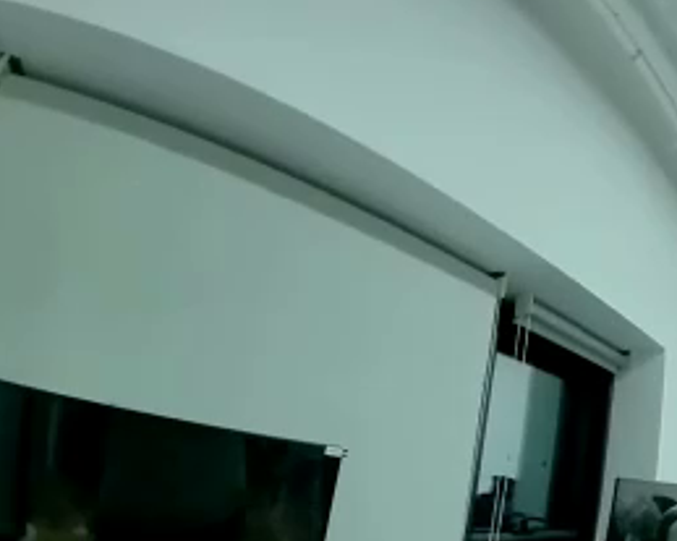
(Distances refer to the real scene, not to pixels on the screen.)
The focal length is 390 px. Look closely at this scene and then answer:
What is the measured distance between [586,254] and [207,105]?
1.147 m

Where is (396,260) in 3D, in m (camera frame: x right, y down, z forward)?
(0.141, -0.029, 1.020)

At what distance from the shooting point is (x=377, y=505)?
0.808 m

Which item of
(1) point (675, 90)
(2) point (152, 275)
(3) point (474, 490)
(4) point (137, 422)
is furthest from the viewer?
(1) point (675, 90)

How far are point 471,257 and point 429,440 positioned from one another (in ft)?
1.792

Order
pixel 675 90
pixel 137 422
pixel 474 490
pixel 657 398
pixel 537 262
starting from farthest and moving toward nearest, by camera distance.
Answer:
pixel 675 90
pixel 657 398
pixel 537 262
pixel 474 490
pixel 137 422

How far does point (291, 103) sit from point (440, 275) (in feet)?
1.814

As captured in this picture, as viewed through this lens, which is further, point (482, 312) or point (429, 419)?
point (482, 312)

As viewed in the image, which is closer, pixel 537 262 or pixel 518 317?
pixel 537 262

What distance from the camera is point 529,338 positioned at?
1334 millimetres

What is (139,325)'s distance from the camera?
29.97 inches

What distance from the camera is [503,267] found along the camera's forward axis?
113.2cm

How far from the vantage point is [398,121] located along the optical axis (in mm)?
944

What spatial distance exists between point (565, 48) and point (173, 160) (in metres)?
1.585

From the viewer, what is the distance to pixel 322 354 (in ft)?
2.860

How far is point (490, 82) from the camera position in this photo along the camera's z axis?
1161 millimetres

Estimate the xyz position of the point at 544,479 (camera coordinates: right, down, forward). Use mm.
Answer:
(804, 827, 1277)

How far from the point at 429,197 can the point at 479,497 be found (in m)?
0.974

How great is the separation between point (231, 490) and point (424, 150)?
81.9 cm

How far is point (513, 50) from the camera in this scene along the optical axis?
1.288 m

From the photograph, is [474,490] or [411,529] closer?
[411,529]

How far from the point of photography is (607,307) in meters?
1.164

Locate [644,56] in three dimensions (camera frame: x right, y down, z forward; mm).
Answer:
(1159, -1016, 1345)
